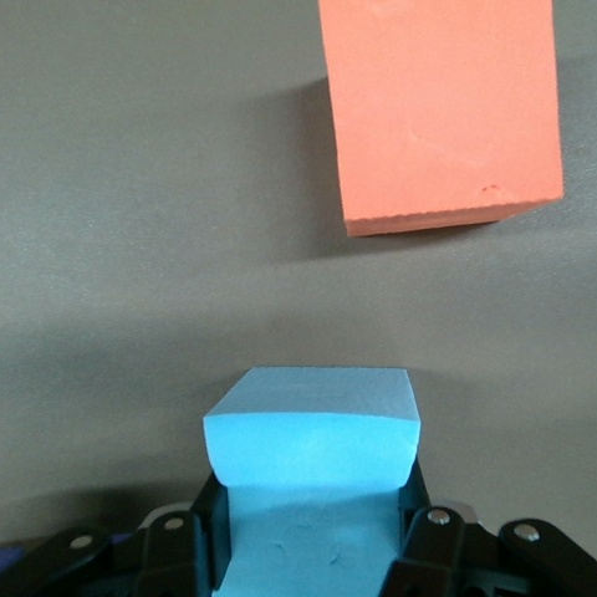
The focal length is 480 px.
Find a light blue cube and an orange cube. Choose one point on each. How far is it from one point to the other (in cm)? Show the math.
Light blue cube: at (311, 459), depth ≈ 13.3 cm
Orange cube: at (447, 113), depth ≈ 12.5 cm
Gap in the image plane ≈ 9.9 cm
Depth gap = 13.3 - 12.5 = 0.8 cm
Distance = sqrt(gap in the image plane^2 + depth gap^2) = sqrt(9.9^2 + 0.8^2) = 9.9 cm
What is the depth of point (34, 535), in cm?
19.7
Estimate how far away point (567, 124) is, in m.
0.182
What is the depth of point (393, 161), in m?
0.126
